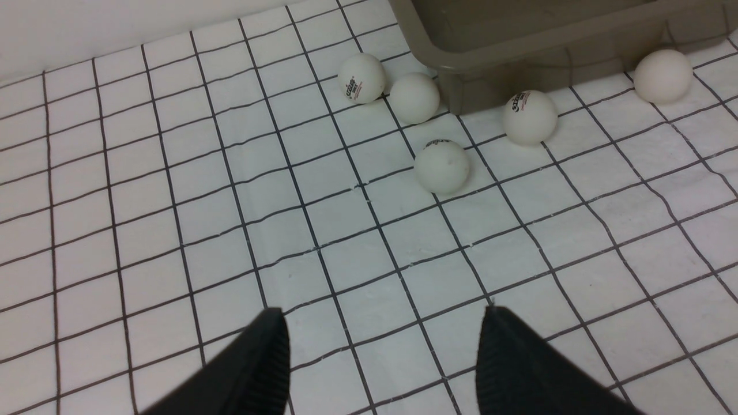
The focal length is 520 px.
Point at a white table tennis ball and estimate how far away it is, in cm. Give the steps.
Position in the image: (531, 114)
Endpoints: (503, 117), (557, 117)
Span in pixels = 557 - 503 = 54 px
Physical span ≈ 3.9 cm
Depth = focal length × physical span / span in pixels = 520 × 3.9 / 54 = 37.6 cm
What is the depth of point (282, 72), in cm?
47.3
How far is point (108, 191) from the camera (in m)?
0.42
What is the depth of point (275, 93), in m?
0.46
